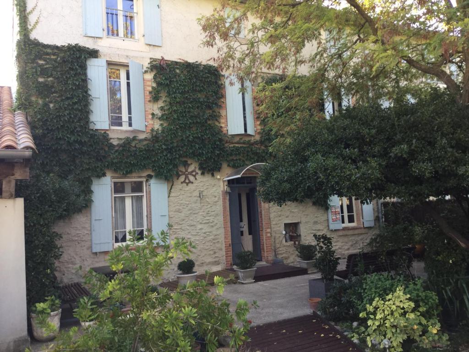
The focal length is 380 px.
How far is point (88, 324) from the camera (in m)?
3.703
